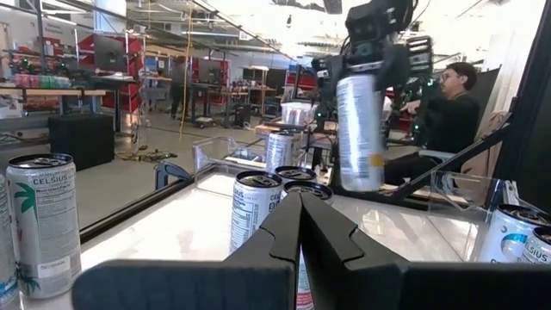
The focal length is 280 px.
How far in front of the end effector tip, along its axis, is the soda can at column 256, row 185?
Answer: 18.3 cm
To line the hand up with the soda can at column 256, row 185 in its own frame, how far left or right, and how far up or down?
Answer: left: 3.3 cm; down: 7.9 cm
